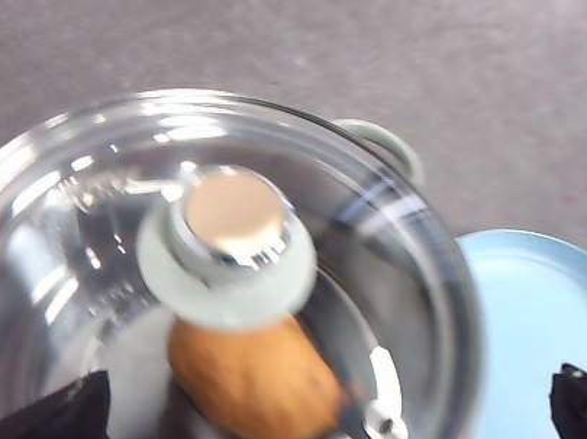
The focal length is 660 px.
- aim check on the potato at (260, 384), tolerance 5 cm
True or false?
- false
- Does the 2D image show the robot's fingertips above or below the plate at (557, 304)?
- The robot's fingertips appear below the plate at (557, 304) in the 2D image.
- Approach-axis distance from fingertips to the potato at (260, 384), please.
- 0.156 m in the pointing direction.
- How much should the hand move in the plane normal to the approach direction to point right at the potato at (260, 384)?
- Go 0.035 m to the left and 0.095 m down.
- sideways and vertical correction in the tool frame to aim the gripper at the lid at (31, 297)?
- The sideways and vertical offset from the gripper's axis to the lid at (31, 297) is 0.142 m to the left and 0.055 m down.
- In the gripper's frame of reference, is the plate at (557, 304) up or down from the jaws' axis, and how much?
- The up/down offset of the plate at (557, 304) from the tool axis, in the gripper's frame, is 0.137 m down.
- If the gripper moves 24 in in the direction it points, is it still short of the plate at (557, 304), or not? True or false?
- false
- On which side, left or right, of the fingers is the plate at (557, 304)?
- Pretty sure it's right.
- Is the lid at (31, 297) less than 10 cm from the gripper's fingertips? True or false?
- false
